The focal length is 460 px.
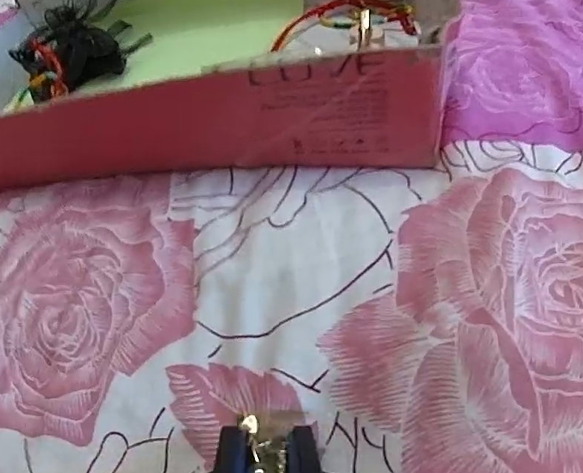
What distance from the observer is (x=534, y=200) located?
0.147m

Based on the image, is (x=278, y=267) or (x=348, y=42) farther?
(x=348, y=42)

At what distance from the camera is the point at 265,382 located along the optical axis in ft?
0.402

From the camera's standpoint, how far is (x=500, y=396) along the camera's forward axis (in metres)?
0.104

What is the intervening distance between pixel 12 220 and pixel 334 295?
154 millimetres

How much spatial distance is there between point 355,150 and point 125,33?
219mm

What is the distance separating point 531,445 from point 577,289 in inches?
2.13

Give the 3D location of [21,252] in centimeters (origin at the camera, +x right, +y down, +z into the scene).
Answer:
(-11.5, 0.3, 17.2)

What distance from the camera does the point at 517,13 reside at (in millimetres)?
245

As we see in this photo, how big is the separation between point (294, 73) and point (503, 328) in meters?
0.100

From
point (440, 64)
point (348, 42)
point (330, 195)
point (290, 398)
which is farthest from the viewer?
point (348, 42)

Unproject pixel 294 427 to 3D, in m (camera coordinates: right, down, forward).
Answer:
(0.001, 0.048, 0.109)

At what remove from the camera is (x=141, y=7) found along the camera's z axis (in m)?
0.286

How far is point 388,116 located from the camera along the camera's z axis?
0.506ft

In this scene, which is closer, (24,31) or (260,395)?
(260,395)

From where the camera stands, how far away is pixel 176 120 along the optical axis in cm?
16.2

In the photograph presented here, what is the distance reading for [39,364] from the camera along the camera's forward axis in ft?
0.442

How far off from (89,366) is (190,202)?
7.3 centimetres

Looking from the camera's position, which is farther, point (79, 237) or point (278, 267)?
point (79, 237)

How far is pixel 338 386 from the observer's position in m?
0.117

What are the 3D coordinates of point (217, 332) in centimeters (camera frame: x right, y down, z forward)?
(-2.3, 2.9, 13.6)

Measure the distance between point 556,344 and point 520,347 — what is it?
12mm

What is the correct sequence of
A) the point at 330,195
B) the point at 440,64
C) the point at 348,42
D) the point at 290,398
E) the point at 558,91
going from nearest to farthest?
the point at 290,398
the point at 440,64
the point at 330,195
the point at 558,91
the point at 348,42
